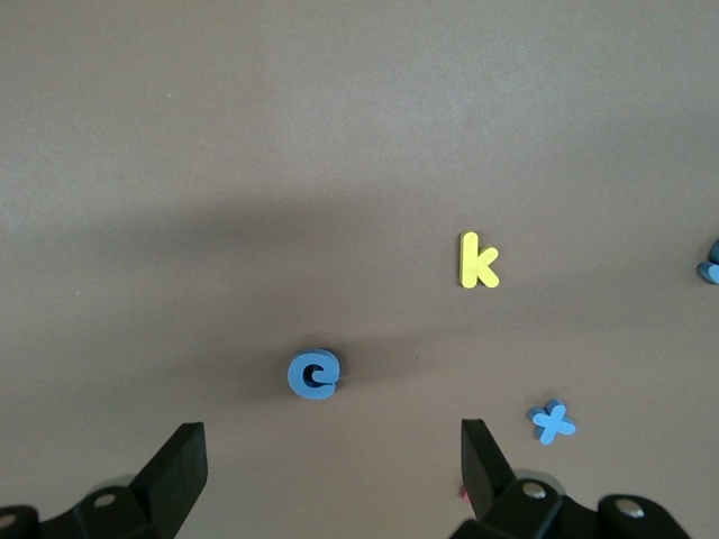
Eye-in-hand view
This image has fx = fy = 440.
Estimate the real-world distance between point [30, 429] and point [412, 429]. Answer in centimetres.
24.9 centimeters.
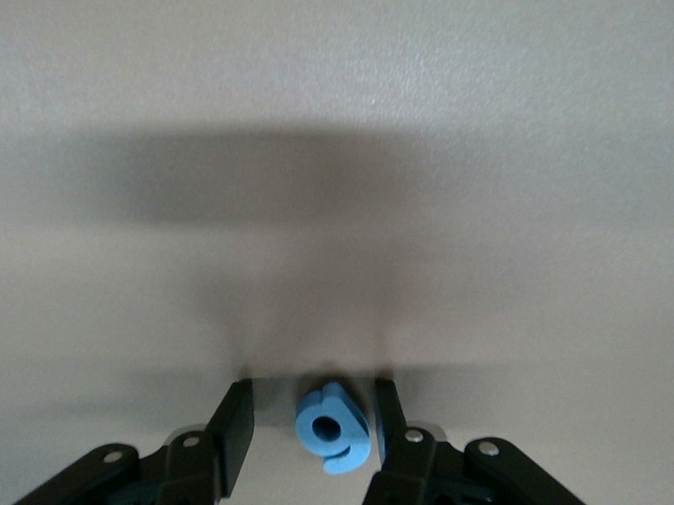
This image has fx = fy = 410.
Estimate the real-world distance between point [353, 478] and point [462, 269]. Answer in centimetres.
9.6 centimeters.
